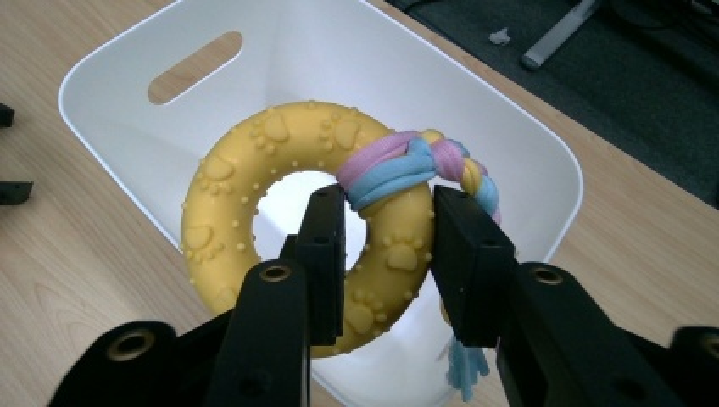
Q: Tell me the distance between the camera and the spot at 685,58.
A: 1343 millimeters from the camera.
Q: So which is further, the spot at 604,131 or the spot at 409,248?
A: Farther: the spot at 604,131
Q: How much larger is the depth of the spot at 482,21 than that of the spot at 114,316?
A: 1054 millimeters behind.
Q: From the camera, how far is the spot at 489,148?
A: Estimated at 247 millimeters.
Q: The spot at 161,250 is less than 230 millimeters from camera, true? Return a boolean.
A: false
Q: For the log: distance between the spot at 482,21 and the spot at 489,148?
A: approx 1316 millimeters
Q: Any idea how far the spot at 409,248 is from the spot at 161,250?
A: approx 284 millimeters
